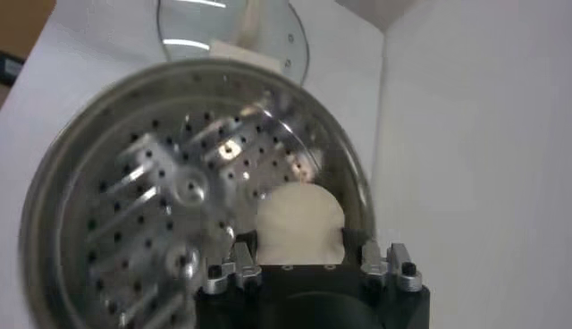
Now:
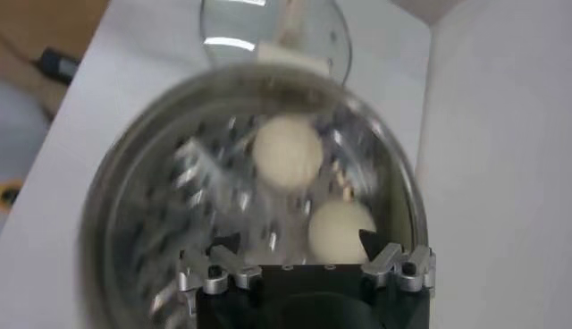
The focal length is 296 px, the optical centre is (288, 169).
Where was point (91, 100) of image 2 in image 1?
[39, 98]
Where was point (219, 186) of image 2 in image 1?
[175, 179]
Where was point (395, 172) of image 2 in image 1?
[345, 162]
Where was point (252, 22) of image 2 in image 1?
[210, 24]
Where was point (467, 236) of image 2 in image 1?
[419, 225]
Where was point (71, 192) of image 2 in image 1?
[17, 194]
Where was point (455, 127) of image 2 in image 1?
[406, 125]
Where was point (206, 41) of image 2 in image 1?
[165, 41]
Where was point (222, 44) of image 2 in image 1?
[181, 44]
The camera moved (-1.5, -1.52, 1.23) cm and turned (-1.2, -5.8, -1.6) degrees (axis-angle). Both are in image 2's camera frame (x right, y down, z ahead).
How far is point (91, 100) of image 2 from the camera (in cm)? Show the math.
Match in image 1: (39, 98)
Lens distortion: small
Corrected for the turn = (39, 98) rotated by (1.2, 5.8, 1.6) degrees = (87, 91)
Parallax in y = 91 - 100 = -9 px, too small to triangulate
Estimated depth ≈ 40.2 cm
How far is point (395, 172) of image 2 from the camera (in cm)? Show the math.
Match in image 1: (345, 162)
Lens distortion: small
Corrected for the turn = (345, 162) rotated by (1.2, 5.8, 1.6) degrees = (377, 158)
Parallax in x = 377 - 395 = -18 px
Pixels from centre = 377 - 288 = 89 px
Depth = (focal length · move right - pixels from centre · move ahead) / parallax = (296 · (-1.5) - 89 · 1.23) / (-18) = (-444 - 109.47) / (-18) = -553.47 / (-18) = 30.7 cm
